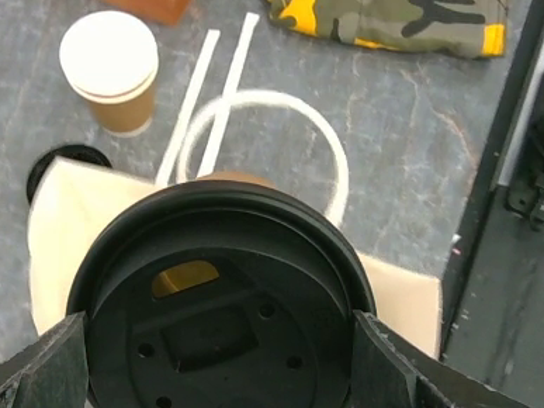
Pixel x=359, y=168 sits 61.8 centimeters from the camera.
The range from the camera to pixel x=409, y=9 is 66.1 centimeters.
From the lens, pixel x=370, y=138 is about 63.4 centimeters away.
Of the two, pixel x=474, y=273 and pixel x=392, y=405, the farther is pixel x=474, y=273.
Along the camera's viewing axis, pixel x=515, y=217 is 61.2 centimeters out.
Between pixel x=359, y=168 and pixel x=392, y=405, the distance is 51.9 centimeters.
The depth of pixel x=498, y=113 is 66.7 centimeters.
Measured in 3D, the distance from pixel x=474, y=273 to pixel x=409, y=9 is 30.7 centimeters.
